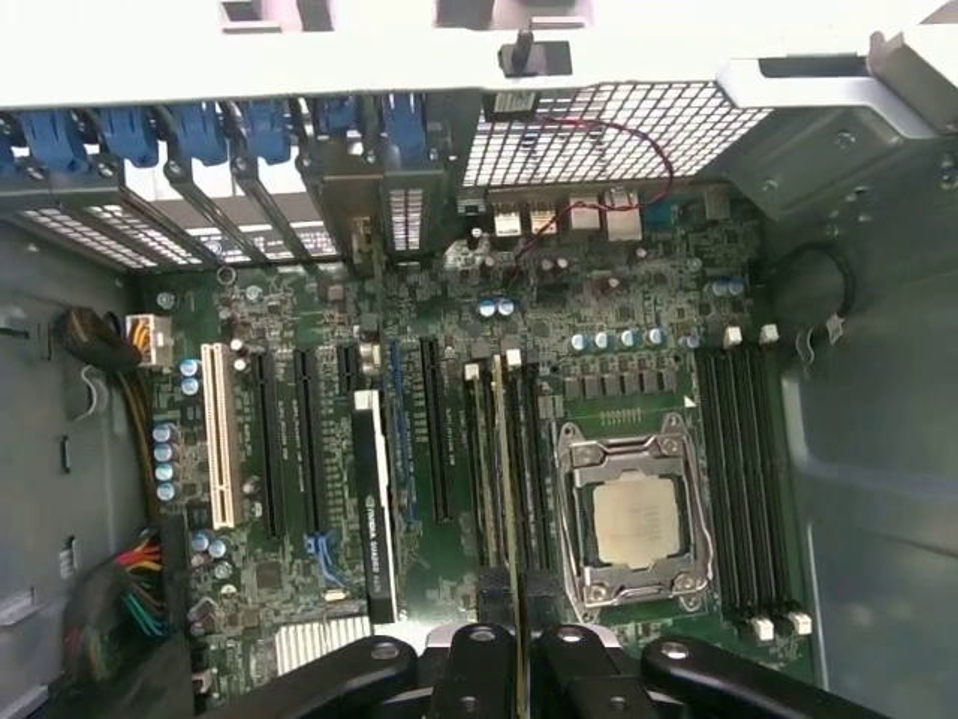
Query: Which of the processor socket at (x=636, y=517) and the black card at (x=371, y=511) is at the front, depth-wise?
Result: The closer one is the black card.
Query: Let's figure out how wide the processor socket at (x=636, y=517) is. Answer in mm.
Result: About 73 millimetres.
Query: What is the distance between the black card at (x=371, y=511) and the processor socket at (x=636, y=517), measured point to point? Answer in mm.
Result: Best guess: 143 millimetres.
